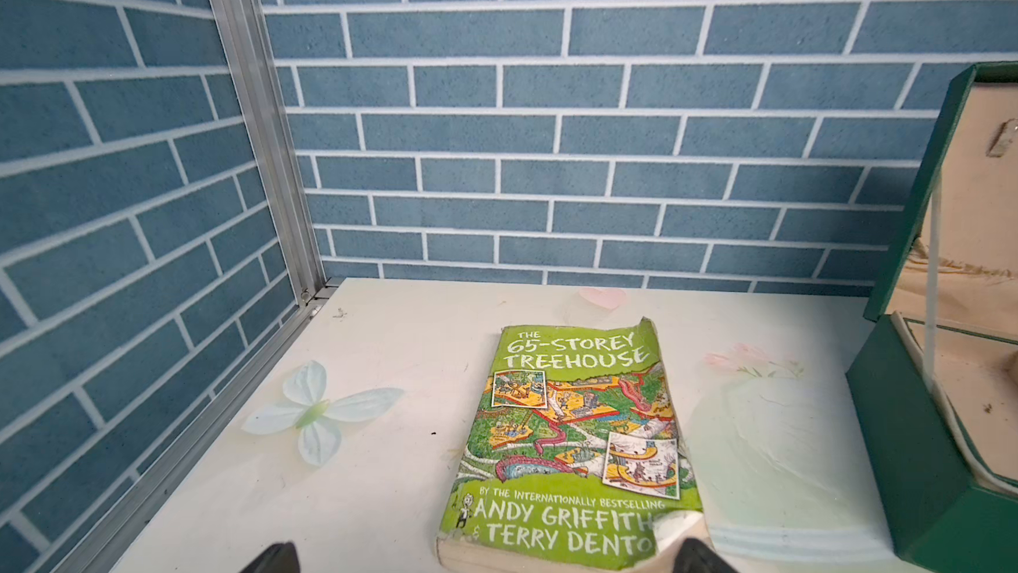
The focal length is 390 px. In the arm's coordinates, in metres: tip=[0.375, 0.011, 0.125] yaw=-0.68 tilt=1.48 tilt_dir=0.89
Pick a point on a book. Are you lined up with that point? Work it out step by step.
Book: pixel (572, 512)
Going straight down, the gripper lands: below the image
Gap right in the image ~ 0.046 m
Gap up in the image ~ 0.067 m
Image right, in the arm's axes = (cos(yaw), sin(yaw)) = (cos(-0.68), sin(-0.68)) = (0.778, -0.629)
Image up, in the arm's axes = (-sin(yaw), cos(yaw)) = (0.629, 0.778)
Move = gap right * image right + gap up * image up = 0.046 * (0.778, -0.629) + 0.067 * (0.629, 0.778) = (0.078, 0.023) m
Target = tip + move = (0.375, 0.011) + (0.078, 0.023) = (0.453, 0.034) m
Distance to move = sqrt(0.078**2 + 0.023**2) = 0.081 m
Lined up (within 0.02 m)? 0.081 >= 0.02, so no
